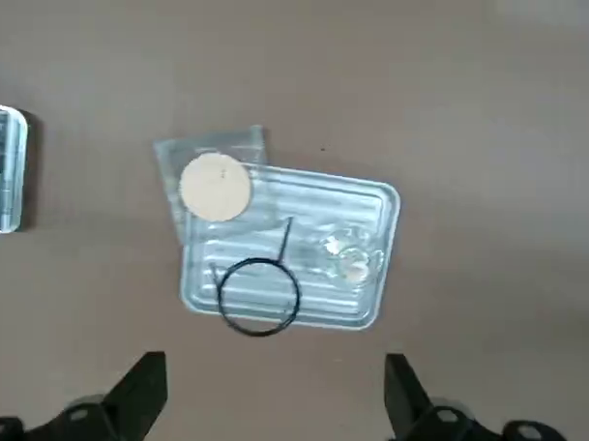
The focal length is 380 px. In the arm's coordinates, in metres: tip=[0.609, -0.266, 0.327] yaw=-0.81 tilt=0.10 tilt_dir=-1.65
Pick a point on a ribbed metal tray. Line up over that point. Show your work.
Ribbed metal tray: pixel (368, 208)
Going straight down, the gripper lands at: (278, 226)
Error right in the picture ≈ 0.115 m
Error up in the picture ≈ 0.022 m
Picture right, in the arm's axes = (cos(yaw), sin(yaw)) = (cos(-0.81), sin(-0.81)) = (0.689, -0.724)
Picture up, in the arm's axes = (-sin(yaw), cos(yaw)) = (0.724, 0.689)
Move = error right · picture right + error up · picture up = 0.115 · (0.689, -0.724) + 0.022 · (0.724, 0.689) = (0.095, -0.068) m
New position = tip + move = (0.609, -0.266) + (0.095, -0.068) = (0.704, -0.334) m
Length of the move = √(0.095² + (-0.068)²) = 0.117 m
Already lined up (within 0.02 m)? 0.117 ≥ 0.02, so no
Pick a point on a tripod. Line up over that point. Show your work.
Tripod: pixel (257, 295)
Going straight down, the gripper lands at: (278, 226)
Error right in the picture ≈ -0.029 m
Error up in the picture ≈ -0.091 m
Picture right, in the arm's axes = (cos(yaw), sin(yaw)) = (cos(-0.81), sin(-0.81)) = (0.689, -0.724)
Picture up, in the arm's axes = (-sin(yaw), cos(yaw)) = (0.724, 0.689)
Move = error right · picture right + error up · picture up = -0.029 · (0.689, -0.724) + (-0.091) · (0.724, 0.689) = (-0.086, -0.042) m
New position = tip + move = (0.609, -0.266) + (-0.086, -0.042) = (0.523, -0.308) m
Length of the move = √((-0.086)² + (-0.042)²) = 0.096 m
Already lined up (within 0.02 m)? 0.096 ≥ 0.02, so no
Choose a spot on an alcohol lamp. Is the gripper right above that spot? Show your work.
Alcohol lamp: pixel (346, 254)
Going straight down, the gripper lands at: (278, 226)
Error right in the picture ≈ 0.088 m
Error up in the picture ≈ -0.038 m
Picture right, in the arm's axes = (cos(yaw), sin(yaw)) = (cos(-0.81), sin(-0.81)) = (0.689, -0.724)
Picture up, in the arm's axes = (-sin(yaw), cos(yaw)) = (0.724, 0.689)
Move = error right · picture right + error up · picture up = 0.088 · (0.689, -0.724) + (-0.038) · (0.724, 0.689) = (0.033, -0.090) m
New position = tip + move = (0.609, -0.266) + (0.033, -0.090) = (0.642, -0.356) m
Length of the move = √(0.033² + (-0.090)²) = 0.096 m
Lined up (within 0.02 m)? 0.096 ≥ 0.02, so no
